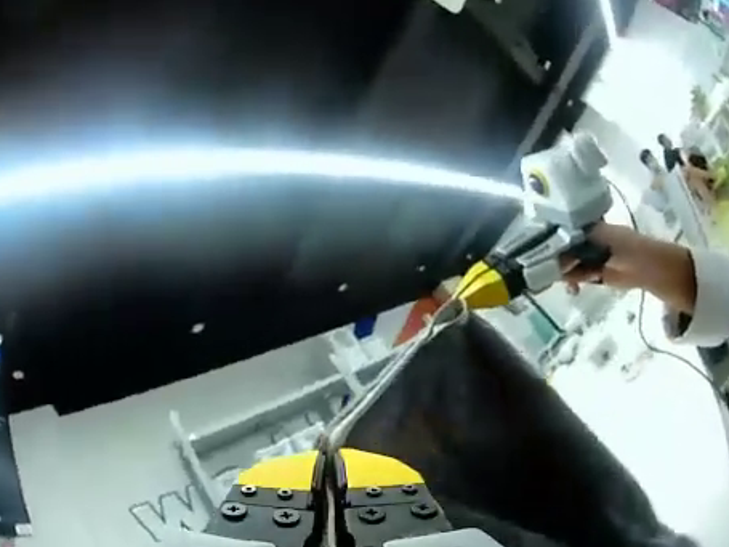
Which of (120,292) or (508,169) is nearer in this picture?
(120,292)

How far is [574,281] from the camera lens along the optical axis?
29.2 cm

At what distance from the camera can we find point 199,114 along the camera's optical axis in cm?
173.8

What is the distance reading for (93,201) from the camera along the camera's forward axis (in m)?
1.467

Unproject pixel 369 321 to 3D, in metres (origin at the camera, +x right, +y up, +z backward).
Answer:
(0.069, -0.654, -4.622)

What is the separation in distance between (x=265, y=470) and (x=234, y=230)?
248.5 cm

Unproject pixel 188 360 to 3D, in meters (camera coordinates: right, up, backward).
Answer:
(-1.610, -0.785, -2.748)

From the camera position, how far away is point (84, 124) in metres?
1.245

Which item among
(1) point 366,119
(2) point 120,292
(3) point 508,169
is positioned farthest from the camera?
(3) point 508,169

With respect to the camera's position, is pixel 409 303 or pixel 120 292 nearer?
pixel 120 292

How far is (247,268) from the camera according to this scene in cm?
267.3

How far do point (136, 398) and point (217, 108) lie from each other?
249.8 centimetres

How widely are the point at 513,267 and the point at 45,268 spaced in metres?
2.353

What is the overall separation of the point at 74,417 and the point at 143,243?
1728 millimetres

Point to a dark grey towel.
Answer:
(532, 472)

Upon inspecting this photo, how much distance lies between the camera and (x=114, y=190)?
60.45 inches

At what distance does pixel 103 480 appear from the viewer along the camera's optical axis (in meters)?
1.672

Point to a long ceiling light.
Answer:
(204,174)

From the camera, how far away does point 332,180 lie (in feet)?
8.944
